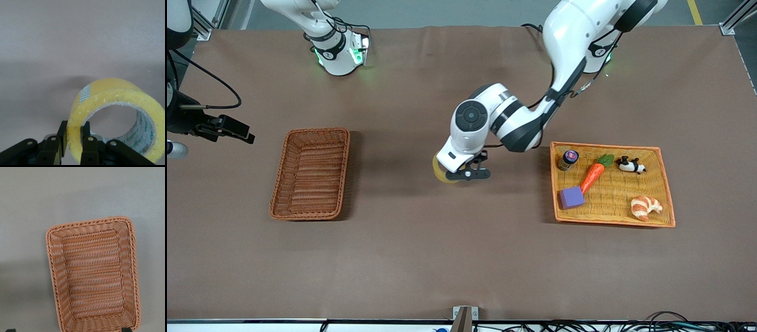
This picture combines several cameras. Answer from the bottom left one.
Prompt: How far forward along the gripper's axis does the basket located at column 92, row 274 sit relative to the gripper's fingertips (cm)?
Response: 39.7

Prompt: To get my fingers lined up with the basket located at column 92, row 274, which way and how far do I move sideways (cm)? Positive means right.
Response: 5.1

